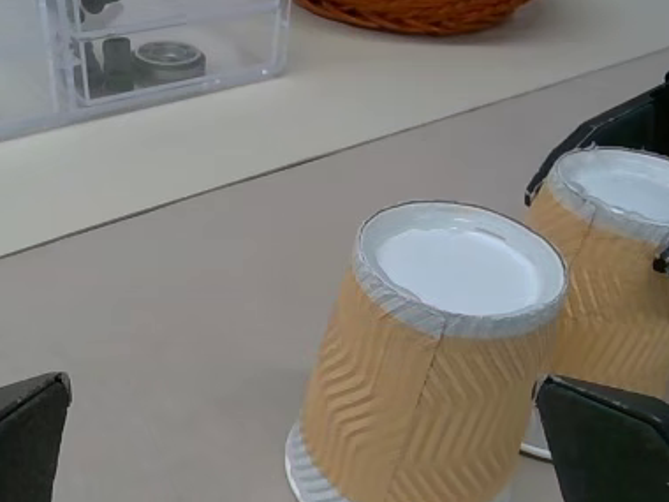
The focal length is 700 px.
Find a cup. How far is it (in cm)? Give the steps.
Position in the image: (405, 439)
Opposite edges: (323, 346), (529, 415)
Apparent size = √((529 - 323)² + (415 - 346)²) = 217 px
Actual size ≈ 5.7 cm
Depth = focal length × actual size / apparent size = 700 × 5.7 / 217 = 18.4 cm
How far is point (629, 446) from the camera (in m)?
0.078
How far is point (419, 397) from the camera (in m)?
0.172
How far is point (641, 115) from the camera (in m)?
0.237
